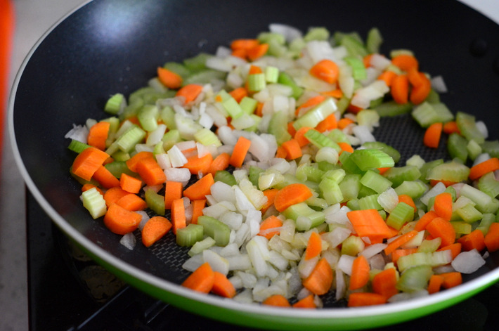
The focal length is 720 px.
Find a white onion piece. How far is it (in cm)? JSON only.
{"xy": [468, 261], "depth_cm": 30.3}
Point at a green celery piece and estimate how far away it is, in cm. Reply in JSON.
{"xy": [449, 172], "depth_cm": 34.3}
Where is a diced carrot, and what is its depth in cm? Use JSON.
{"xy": [369, 224], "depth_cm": 30.9}
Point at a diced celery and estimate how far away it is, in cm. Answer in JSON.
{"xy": [371, 159], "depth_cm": 32.7}
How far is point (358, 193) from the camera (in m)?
0.332
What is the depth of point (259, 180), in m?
0.330
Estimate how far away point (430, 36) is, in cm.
39.5
